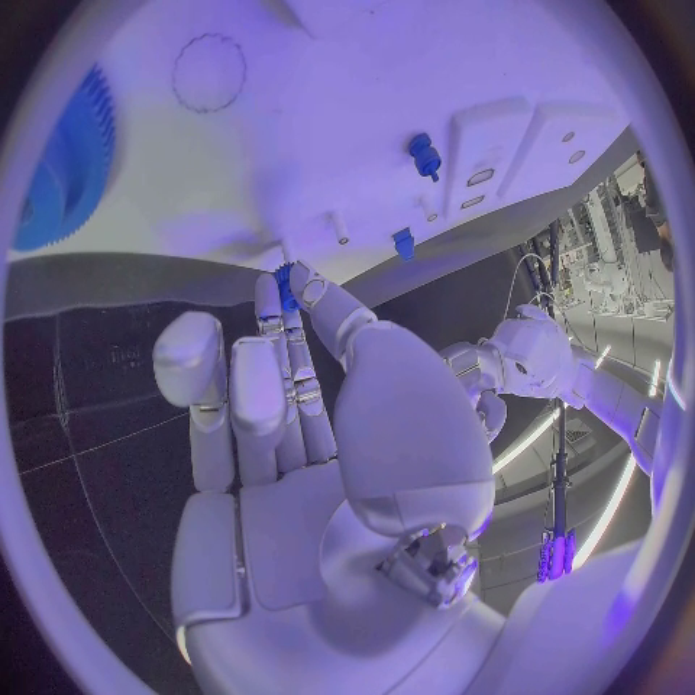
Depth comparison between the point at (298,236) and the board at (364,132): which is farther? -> point at (298,236)
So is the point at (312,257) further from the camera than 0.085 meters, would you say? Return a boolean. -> true
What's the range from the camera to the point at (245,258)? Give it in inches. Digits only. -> 5.7
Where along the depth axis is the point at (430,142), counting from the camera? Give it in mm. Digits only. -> 81
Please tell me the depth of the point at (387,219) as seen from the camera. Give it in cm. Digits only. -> 16.2
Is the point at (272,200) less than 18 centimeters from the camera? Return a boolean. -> true
